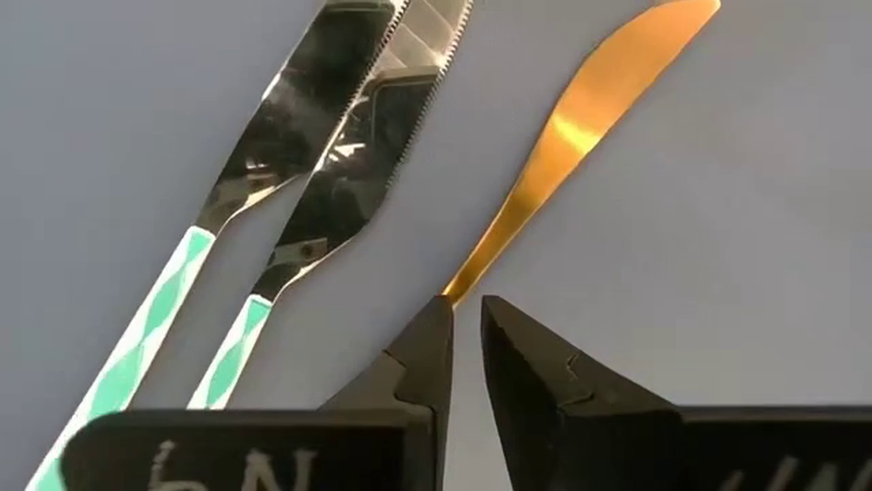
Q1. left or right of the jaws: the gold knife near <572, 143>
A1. right

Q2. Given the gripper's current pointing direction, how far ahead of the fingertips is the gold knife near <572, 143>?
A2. 18 mm

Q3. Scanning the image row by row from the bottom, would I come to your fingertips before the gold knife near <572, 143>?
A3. yes

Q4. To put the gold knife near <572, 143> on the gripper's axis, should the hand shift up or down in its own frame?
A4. up

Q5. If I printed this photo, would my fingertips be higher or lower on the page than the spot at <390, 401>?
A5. higher

